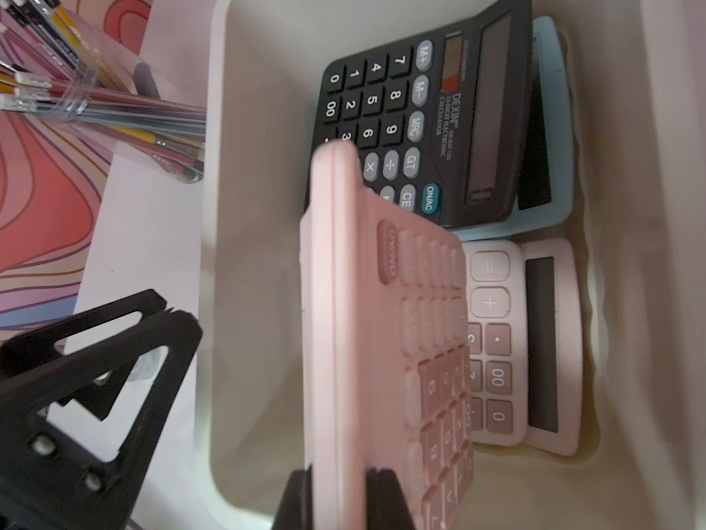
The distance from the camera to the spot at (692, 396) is 0.11m.
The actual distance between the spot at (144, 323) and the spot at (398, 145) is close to 0.17m.
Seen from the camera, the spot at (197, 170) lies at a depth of 0.42m.
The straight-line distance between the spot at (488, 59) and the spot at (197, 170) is 0.32m.
